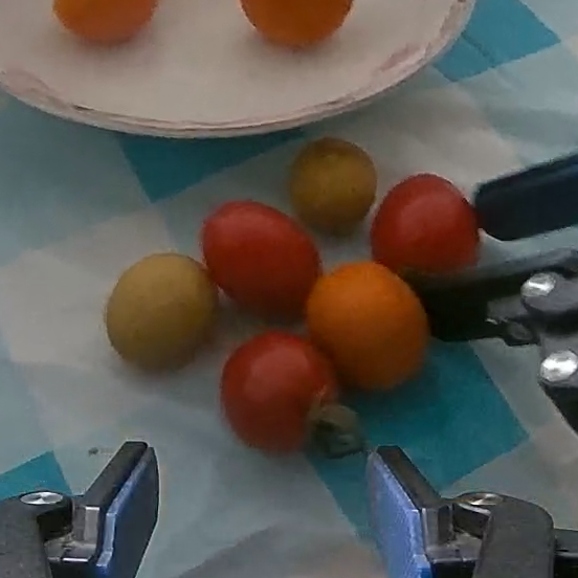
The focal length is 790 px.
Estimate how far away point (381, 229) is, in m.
0.20
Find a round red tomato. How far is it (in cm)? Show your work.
Pixel: (275, 391)
Endpoints: (234, 434), (318, 349)
Size in pixels = √((318 - 234)² + (434 - 349)²) = 120 px
Real size ≈ 2.8 cm
Depth = focal length · real size / size in pixels = 790 · 2.8 / 120 = 18.4 cm
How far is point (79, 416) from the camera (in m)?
0.19
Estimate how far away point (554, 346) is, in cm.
14.5
